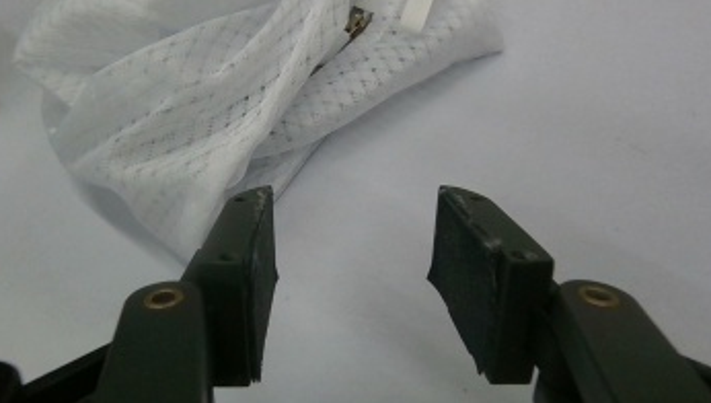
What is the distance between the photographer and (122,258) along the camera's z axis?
179 mm

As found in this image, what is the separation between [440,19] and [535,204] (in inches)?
3.38

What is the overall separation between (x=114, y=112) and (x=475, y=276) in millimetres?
152

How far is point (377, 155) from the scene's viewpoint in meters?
0.182

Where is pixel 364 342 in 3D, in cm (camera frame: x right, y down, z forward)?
(0.3, 4.5, 14.2)

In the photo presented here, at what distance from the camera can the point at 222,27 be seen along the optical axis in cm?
17.1

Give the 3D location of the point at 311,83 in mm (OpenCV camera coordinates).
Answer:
(-19, -51, 192)

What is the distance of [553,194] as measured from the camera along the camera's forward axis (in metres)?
0.158

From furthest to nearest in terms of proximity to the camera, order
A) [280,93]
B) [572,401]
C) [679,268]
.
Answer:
[280,93]
[679,268]
[572,401]

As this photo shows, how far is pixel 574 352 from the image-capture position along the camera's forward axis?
0.202 ft

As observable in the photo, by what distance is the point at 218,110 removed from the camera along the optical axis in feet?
0.559

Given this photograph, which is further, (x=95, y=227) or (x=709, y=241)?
(x=95, y=227)

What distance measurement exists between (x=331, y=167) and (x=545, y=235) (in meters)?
0.083

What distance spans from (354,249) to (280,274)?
2.9cm

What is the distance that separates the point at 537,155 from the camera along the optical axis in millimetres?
167

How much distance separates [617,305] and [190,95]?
15.1 cm

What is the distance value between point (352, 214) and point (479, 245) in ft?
0.303

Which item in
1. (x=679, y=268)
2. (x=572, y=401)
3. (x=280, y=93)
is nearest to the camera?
(x=572, y=401)

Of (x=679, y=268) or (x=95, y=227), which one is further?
(x=95, y=227)

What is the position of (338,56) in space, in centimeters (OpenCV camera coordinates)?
(-0.8, -6.2, 19.4)

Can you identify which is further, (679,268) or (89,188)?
(89,188)

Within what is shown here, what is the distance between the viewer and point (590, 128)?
169 mm

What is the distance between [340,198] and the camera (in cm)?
17.5
